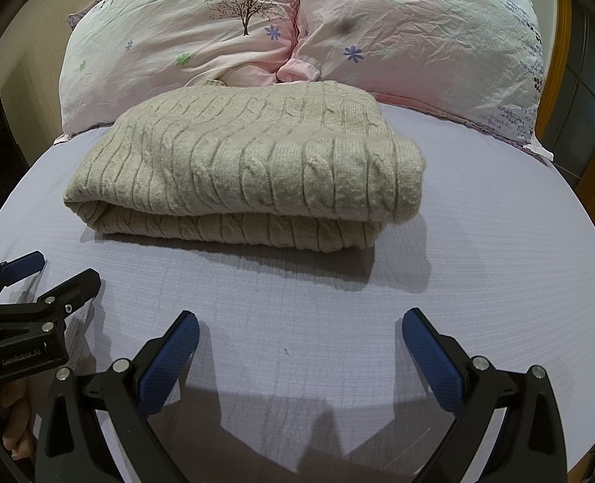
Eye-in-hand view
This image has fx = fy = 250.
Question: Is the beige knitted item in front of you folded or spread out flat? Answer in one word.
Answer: Folded

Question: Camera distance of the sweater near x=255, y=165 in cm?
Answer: around 10.1 centimetres

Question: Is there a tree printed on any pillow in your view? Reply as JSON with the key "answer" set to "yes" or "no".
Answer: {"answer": "yes"}

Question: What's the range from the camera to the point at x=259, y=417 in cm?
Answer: around 8.9 centimetres

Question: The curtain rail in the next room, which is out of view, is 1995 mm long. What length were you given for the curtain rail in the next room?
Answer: 1995 mm

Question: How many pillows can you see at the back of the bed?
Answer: Two pillows

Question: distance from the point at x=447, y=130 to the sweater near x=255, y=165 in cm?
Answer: around 29.4 centimetres

